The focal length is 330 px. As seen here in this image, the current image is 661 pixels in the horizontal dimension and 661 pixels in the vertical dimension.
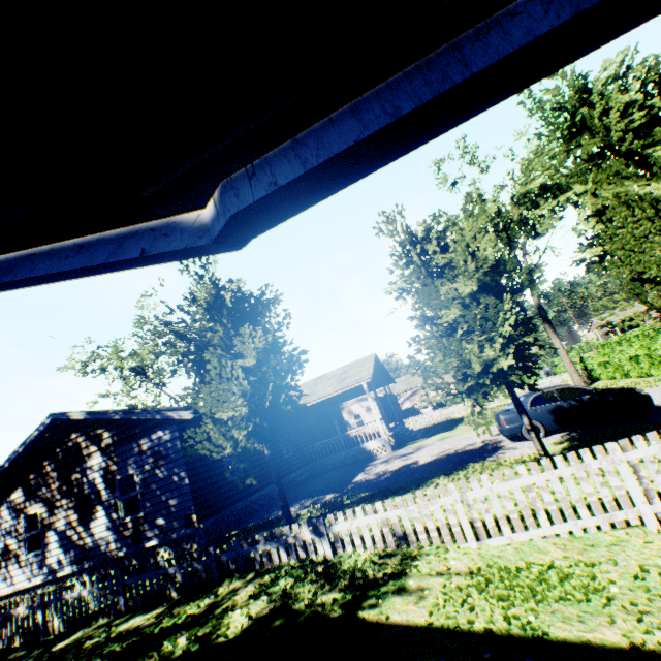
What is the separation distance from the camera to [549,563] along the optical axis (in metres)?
4.99

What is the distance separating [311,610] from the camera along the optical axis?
5133 mm

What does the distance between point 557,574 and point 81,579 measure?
15.3m

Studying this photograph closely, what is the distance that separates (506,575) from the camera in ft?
16.2

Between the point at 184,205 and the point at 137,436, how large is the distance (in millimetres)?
13646

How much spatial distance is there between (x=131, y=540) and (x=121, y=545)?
0.49 metres

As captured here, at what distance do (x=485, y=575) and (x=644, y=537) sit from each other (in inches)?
100.0

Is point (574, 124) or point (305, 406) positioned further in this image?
point (305, 406)

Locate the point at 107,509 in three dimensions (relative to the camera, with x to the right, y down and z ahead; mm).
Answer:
(-8123, 6540, 12062)

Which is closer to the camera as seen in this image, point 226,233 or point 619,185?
point 226,233

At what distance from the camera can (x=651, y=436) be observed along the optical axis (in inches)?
213

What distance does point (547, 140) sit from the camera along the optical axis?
8.82 metres

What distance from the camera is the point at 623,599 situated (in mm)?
4055

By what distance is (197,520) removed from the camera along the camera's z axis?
10.9 meters

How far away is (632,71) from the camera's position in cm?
699

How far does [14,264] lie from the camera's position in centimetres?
146

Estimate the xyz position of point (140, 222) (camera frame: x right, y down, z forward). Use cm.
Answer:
(-72, -41, 125)

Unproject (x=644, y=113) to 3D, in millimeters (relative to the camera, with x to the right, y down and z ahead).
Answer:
(7237, -5003, 7605)

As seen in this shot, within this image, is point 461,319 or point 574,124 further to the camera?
point 574,124

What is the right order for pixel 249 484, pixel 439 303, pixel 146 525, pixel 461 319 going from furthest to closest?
pixel 249 484
pixel 146 525
pixel 439 303
pixel 461 319

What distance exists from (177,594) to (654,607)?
852cm

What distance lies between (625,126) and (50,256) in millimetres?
10672

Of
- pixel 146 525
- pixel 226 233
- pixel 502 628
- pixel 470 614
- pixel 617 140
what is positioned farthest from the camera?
pixel 146 525
